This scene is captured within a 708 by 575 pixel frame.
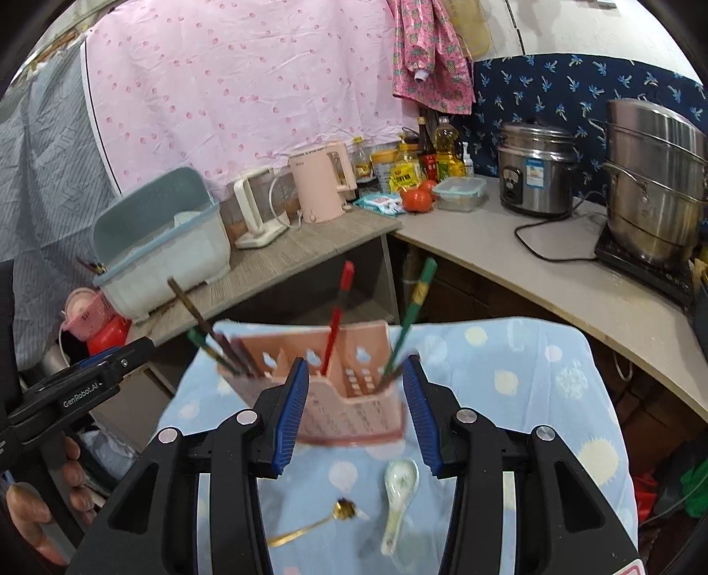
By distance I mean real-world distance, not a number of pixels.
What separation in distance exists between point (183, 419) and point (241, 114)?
33.78 inches

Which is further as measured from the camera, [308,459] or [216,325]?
[216,325]

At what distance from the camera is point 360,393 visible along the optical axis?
33.7 cm

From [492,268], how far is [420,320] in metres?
0.604

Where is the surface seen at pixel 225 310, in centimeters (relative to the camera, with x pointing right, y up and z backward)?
(-30.5, -2.9, -59.1)

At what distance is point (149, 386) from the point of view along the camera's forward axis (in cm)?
57.8

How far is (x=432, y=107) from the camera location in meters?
0.876

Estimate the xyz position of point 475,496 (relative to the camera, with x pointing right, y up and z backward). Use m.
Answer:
(0.028, -0.046, -0.047)

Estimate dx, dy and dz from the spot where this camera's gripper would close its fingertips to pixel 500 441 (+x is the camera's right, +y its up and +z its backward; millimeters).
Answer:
(41, -5, 66)

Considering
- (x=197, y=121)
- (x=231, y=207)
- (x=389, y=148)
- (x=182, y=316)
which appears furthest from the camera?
(x=389, y=148)

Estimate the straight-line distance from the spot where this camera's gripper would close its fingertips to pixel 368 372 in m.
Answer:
0.186

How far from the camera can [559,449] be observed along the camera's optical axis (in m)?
0.054

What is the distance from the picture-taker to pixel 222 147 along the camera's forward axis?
2.278 ft

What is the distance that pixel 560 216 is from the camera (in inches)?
23.26

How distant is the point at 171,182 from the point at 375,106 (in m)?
0.816

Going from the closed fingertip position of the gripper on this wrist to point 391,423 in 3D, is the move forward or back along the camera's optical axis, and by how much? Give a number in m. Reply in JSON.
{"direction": "forward", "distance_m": 0.154}

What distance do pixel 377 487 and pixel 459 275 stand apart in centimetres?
63.3

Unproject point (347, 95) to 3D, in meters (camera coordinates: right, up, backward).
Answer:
(-0.032, 0.762, -0.831)

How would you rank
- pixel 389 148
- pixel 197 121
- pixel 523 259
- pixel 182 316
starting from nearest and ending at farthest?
pixel 523 259
pixel 182 316
pixel 197 121
pixel 389 148

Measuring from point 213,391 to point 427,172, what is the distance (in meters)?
1.001

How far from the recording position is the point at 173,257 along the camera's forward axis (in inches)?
21.63

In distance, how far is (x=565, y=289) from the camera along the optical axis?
15.48 inches

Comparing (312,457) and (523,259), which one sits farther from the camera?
(523,259)

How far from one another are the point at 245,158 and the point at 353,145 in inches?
15.95

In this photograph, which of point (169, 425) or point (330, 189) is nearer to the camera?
point (169, 425)

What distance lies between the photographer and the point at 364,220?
0.756 m

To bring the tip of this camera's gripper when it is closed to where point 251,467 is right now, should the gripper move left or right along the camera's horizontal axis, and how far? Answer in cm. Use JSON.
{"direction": "left", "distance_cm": 3.0}
